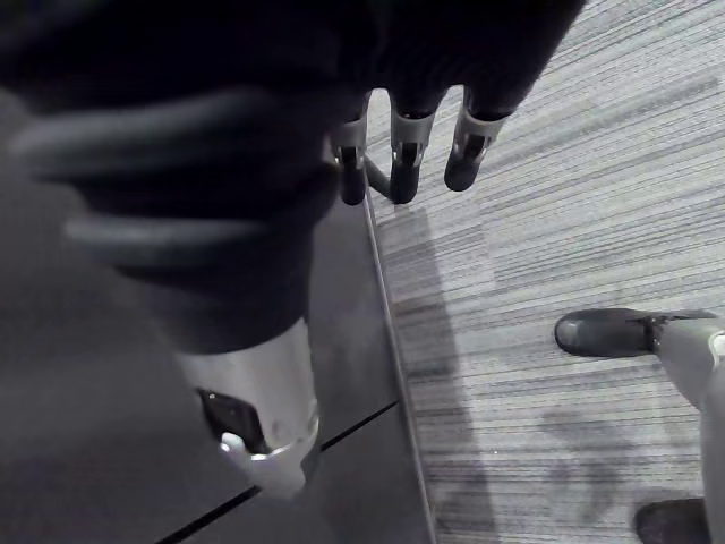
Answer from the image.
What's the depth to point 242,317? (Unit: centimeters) Maybe 6.4 centimeters.
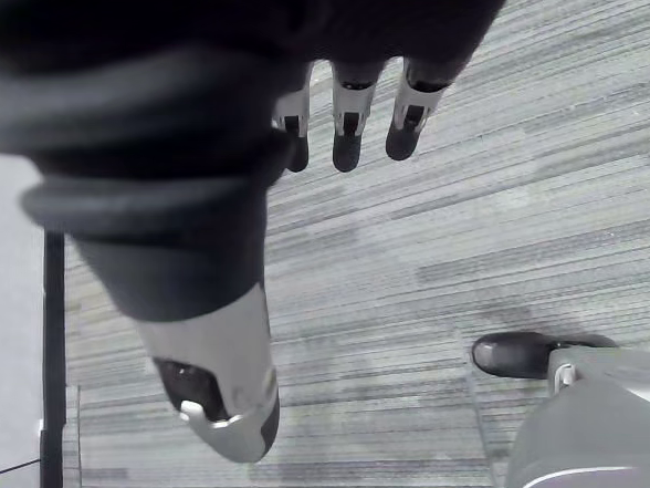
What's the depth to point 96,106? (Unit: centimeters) Maybe 3.7 centimeters.
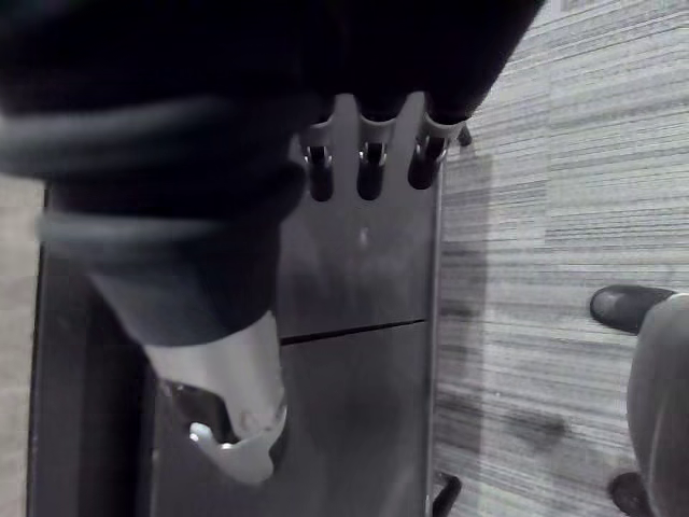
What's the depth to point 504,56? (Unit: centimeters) Maybe 6.7 centimeters.
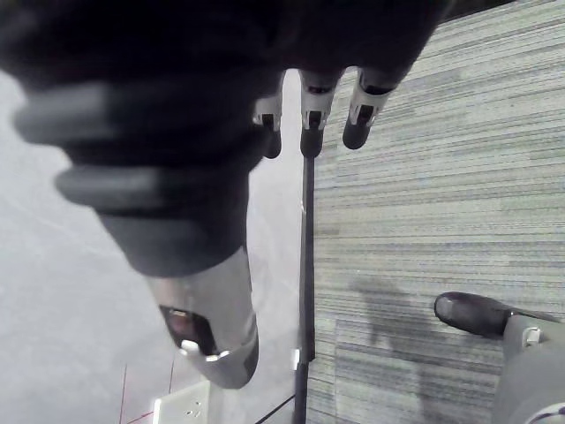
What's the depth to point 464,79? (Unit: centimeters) Maybe 62.6 centimeters.
